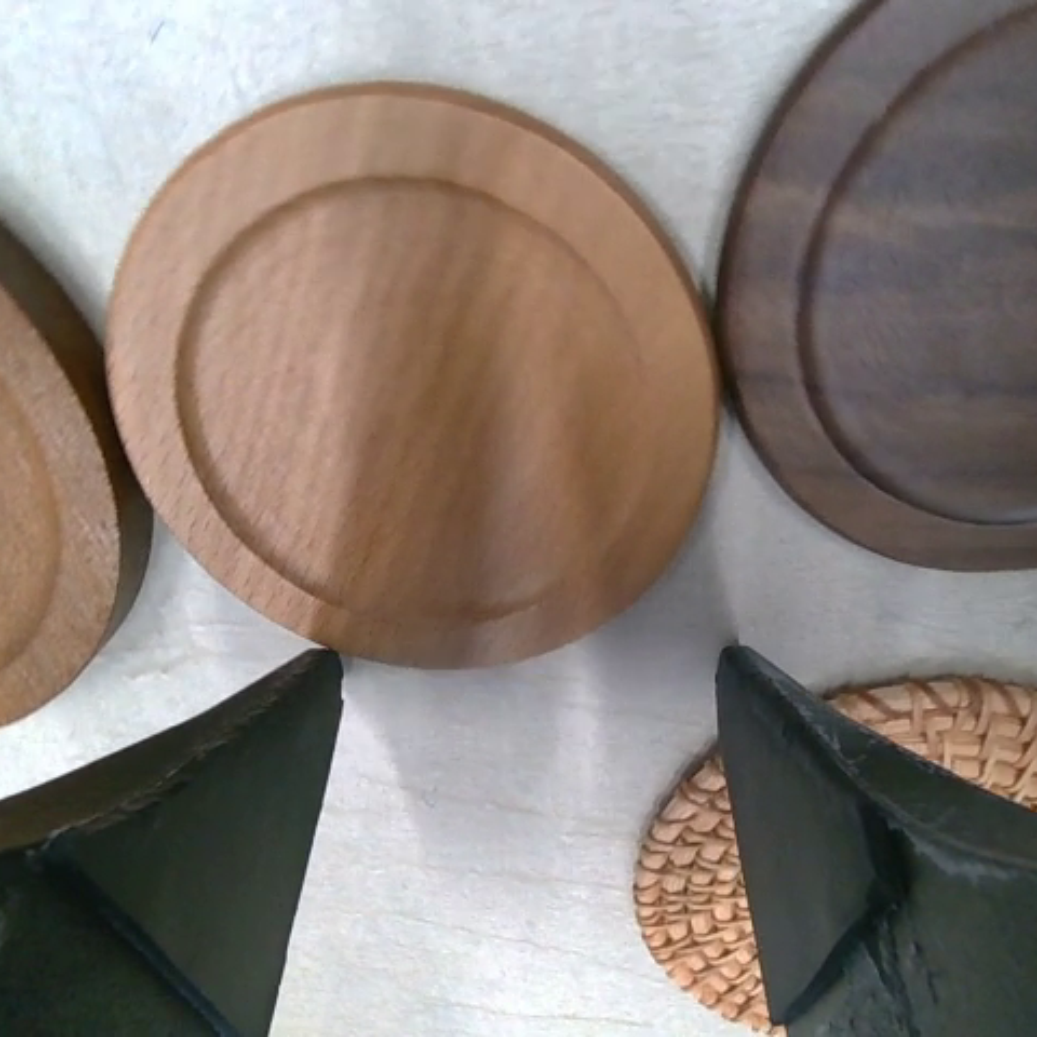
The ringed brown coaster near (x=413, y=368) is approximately 0.087 m in width.
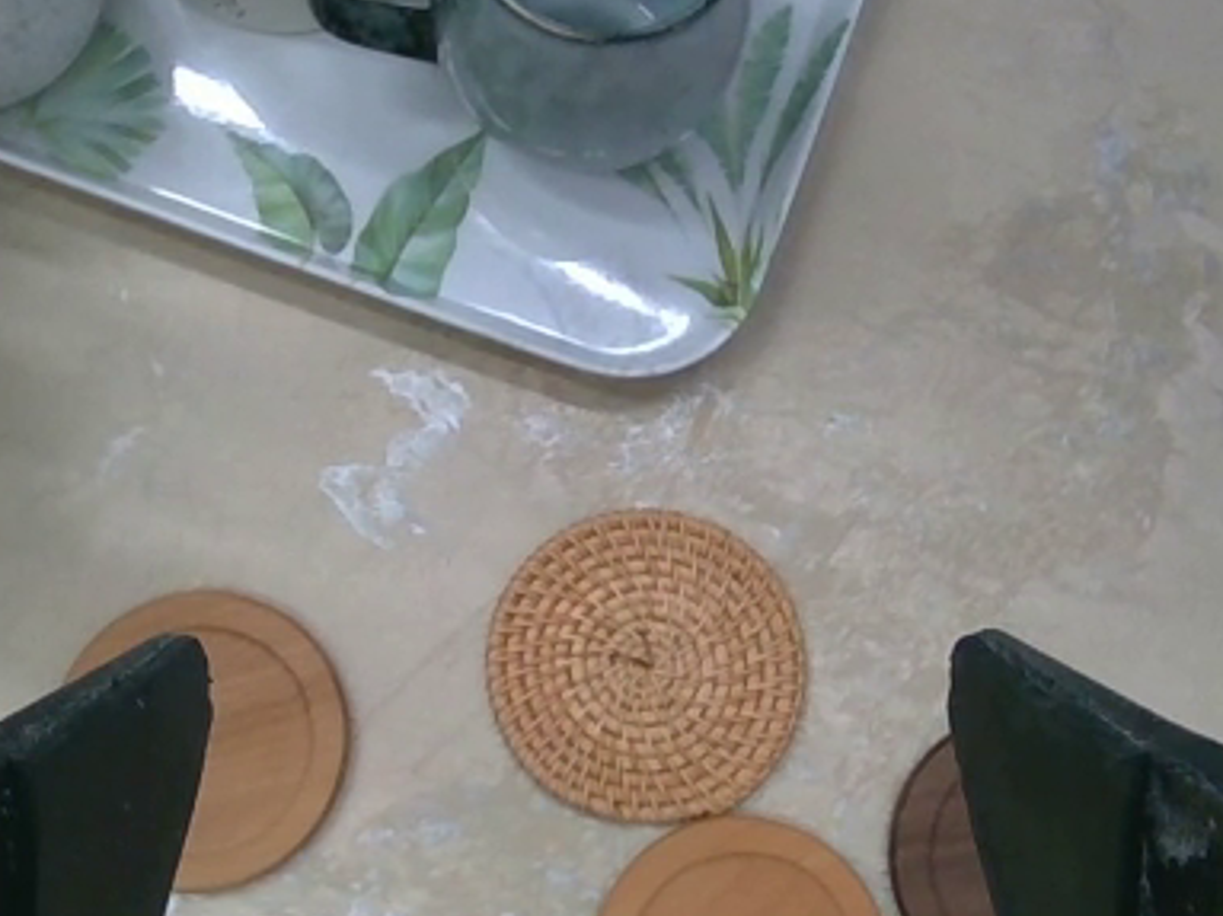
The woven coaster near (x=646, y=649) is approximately 0.098 m in width.
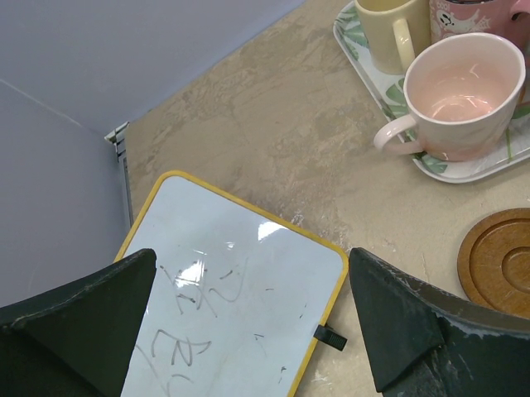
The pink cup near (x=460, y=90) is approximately 0.097 m in width.
